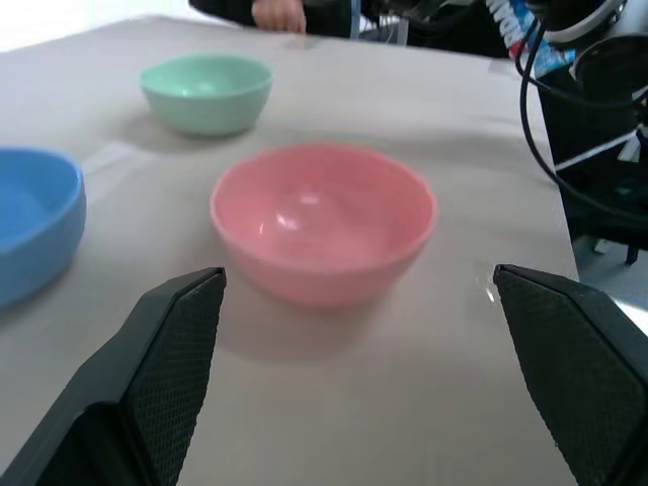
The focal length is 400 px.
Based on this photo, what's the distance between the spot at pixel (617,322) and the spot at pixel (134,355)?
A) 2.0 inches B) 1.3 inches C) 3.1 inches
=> C)
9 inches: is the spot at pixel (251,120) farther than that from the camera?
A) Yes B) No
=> A)
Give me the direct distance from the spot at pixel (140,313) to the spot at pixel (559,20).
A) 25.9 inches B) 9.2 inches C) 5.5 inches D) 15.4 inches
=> D)
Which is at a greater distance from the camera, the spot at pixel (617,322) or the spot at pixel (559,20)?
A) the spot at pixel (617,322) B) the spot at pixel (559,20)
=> B)
